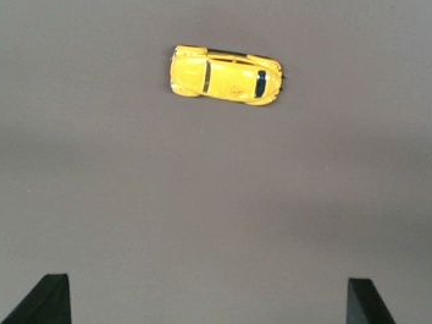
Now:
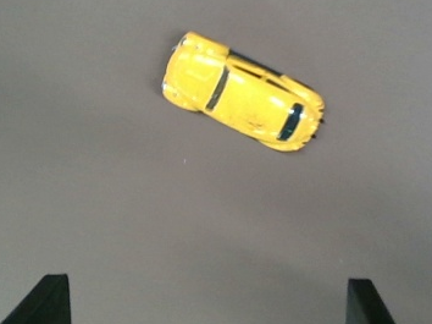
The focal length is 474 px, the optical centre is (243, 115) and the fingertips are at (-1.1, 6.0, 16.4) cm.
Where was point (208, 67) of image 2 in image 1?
[196, 65]
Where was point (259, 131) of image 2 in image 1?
[242, 96]
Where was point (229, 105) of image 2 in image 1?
[217, 84]
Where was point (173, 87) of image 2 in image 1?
[178, 84]
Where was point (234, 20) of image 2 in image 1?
[204, 28]
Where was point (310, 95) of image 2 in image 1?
[269, 63]
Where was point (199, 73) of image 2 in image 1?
[192, 70]
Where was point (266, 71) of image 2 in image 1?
[235, 55]
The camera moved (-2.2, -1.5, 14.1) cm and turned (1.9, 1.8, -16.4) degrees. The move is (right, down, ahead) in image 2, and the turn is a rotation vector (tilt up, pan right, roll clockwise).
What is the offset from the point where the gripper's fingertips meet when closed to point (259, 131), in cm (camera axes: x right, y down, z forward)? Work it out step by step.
In image 1: (242, 96)
Lens distortion: small
With the camera's turn undone = (242, 96) rotated by (-1.9, -1.8, 16.4) degrees = (230, 110)
Disparity in x = 230 − 259 = -29 px
Pixels from centre = 230 − 243 = -13 px
Depth = (focal length × move right − pixels from centre × move ahead) / disparity = (474 × (-2.2) − (-13) × 14.1) / (-29) = (-1042.8 − (-183.3)) / (-29) = -859.5 / (-29) = 29.6 cm
Right of the camera = (x − centre x) × depth / focal length = (259 − 243) × 29.6 / 474 = 1.0 cm
Down from the camera = (y − centre y) × depth / focal length = (131 − 115) × 29.6 / 474 = 1.0 cm
Offset = (right, down, depth) − fingertips = (1.0, 1.0, 29.6) − (-1.1, 6.0, 16.4) = (2.1, -5.0, 13.2) cm
Would the fingertips close on that exact spot? no
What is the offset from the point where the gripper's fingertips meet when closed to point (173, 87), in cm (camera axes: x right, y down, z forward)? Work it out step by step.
In image 1: (178, 84)
Lens distortion: small
With the camera's turn undone = (178, 84) rotated by (-1.9, -1.8, 16.4) degrees = (172, 80)
Disparity in y = 80 − 87 = -7 px, too small to triangulate
Estimated depth ≈ 30.1 cm
Right of the camera = (x − centre x) × depth / focal length = (173 − 243) × 30.1 / 474 = -4.4 cm
Down from the camera = (y − centre y) × depth / focal length = (87 − 115) × 30.1 / 474 = -1.8 cm
Offset = (right, down, depth) − fingertips = (-4.4, -1.8, 30.1) − (-1.1, 6.0, 16.4) = (-3.3, -7.8, 13.7) cm
Would the fingertips close on that exact spot? no
